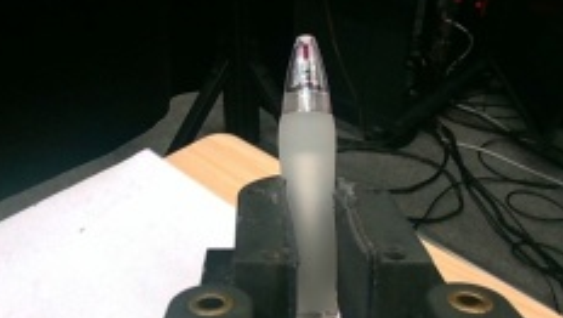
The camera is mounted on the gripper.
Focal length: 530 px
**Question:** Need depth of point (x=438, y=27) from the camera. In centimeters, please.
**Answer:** It's about 167 cm away.

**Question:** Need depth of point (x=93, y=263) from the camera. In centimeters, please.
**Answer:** It's about 39 cm away.

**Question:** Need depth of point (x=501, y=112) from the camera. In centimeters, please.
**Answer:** It's about 184 cm away.

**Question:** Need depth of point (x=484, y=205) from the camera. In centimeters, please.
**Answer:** It's about 144 cm away.

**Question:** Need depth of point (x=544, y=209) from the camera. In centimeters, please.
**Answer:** It's about 142 cm away.

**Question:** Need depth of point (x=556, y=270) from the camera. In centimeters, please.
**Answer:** It's about 125 cm away.

